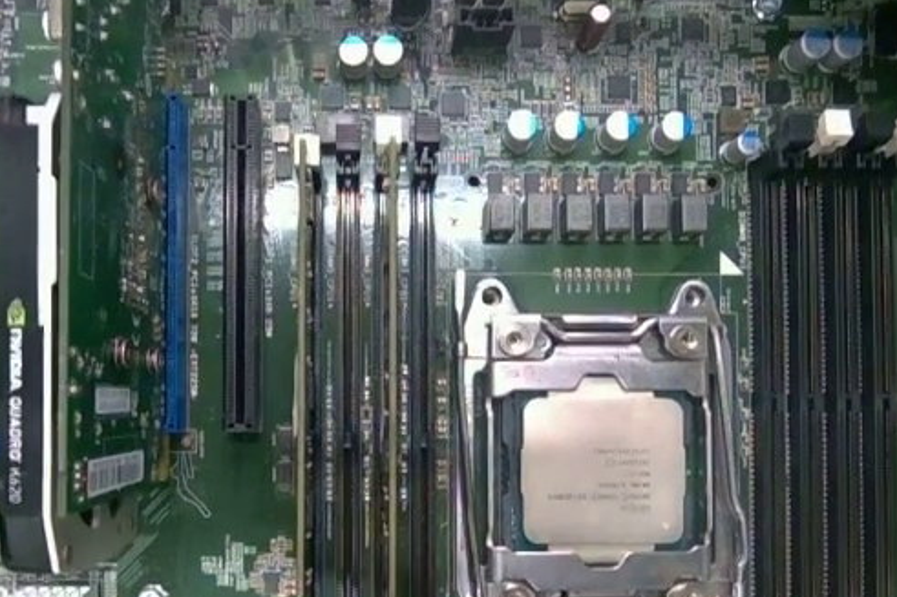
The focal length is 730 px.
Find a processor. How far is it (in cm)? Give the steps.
Location: (603, 473)
Endpoints: (603, 378), (603, 559)
Span in pixels = 559 - 378 = 181 px
True span ≈ 4.8 cm
Distance from the camera = focal length · true span / span in pixels = 730 · 4.8 / 181 = 19.4 cm
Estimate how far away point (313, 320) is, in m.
0.196
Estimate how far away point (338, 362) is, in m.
0.197
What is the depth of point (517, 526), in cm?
19.3
